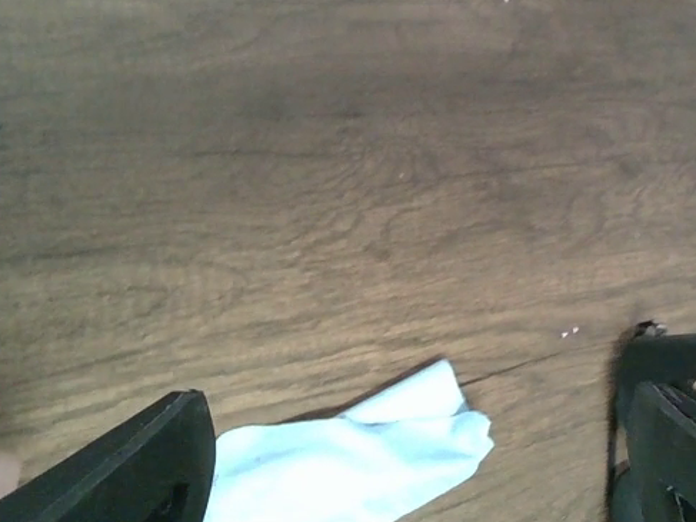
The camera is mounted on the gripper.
In the wrist camera image, the vertical offset of the light blue cloth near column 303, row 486 from the gripper's pointing line is 13.6 centimeters down.
Moving straight along its axis, the tool tip reaches the level of the light blue cloth after 9.8 centimeters.
Lining my fingers up with the light blue cloth takes a sideways move of 5.1 centimeters to the left.
